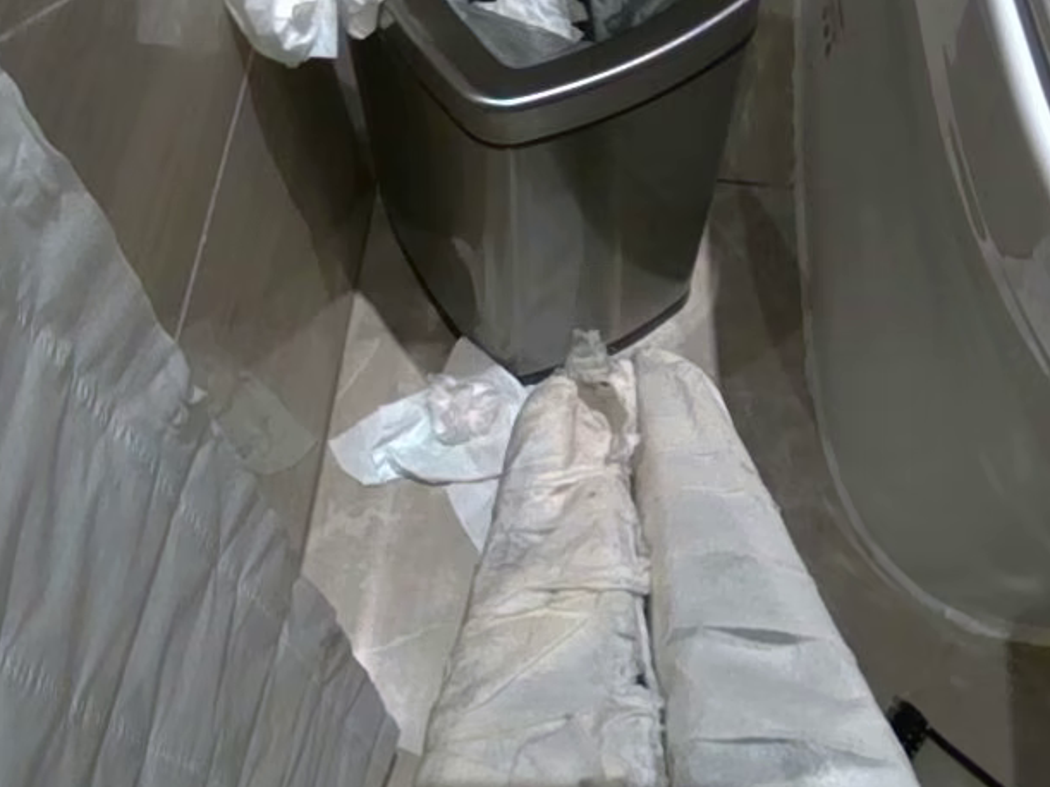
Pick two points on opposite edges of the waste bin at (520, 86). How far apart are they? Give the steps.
Physical size ≈ 21.4 cm
Opposite edges: (364, 109), (742, 54)
Apparent size = sqrt((742 - 364)^2 + (109 - 54)^2) = 382 px
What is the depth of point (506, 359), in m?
0.76
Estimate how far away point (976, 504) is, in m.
0.60
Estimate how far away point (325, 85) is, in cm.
69.2
